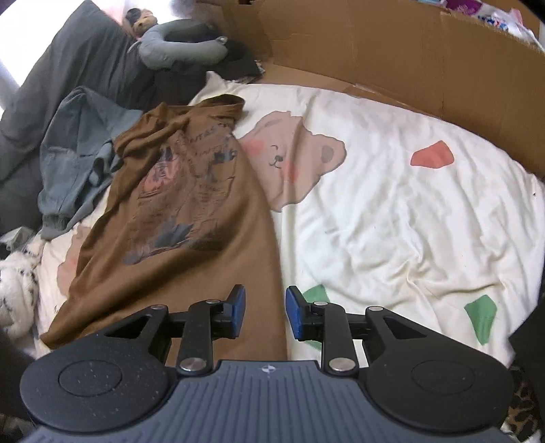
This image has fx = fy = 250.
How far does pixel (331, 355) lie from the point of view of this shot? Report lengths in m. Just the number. 0.061
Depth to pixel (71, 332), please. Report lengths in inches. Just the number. 12.9
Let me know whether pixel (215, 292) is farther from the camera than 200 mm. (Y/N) Y
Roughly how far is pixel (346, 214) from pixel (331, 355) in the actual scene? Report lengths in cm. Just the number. 26.7
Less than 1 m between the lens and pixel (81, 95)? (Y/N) Y
